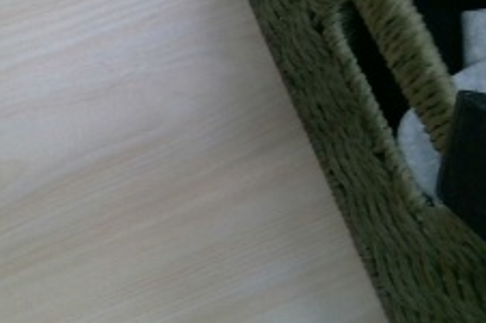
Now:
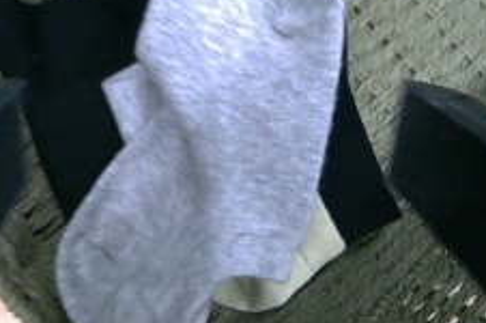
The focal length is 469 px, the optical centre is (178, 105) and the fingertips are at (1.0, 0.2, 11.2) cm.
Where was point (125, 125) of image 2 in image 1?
[476, 49]
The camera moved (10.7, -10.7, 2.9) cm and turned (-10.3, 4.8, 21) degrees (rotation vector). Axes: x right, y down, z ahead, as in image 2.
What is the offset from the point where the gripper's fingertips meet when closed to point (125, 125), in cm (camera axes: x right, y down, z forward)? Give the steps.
In image 1: (476, 49)
Lens distortion: small
Without the rotation = (476, 49) rotated by (10.3, -4.8, -21) degrees = (385, -132)
Shift in x = 385 - 125 = 260 px
Pixels from centre = 385 - 178 = 207 px
Depth = (focal length · move right - pixels from centre · move ahead) / shift = (469 · 10.7 - 207 · 2.9) / 260 = (5018.3 - 600.3) / 260 = 4418 / 260 = 17.0 cm
Right of the camera = (x - centre x) · depth / focal length = (125 - 178) · 17.0 / 469 = -1.9 cm
Down from the camera = (y - centre y) · depth / focal length = (125 - 105) · 17.0 / 469 = 0.7 cm
From the fingertips = (right, down, depth) - fingertips = (-1.9, 0.7, 17.0) - (1.0, 0.2, 11.2) = (-2.9, 0.5, 5.8) cm
Between the fingers? no
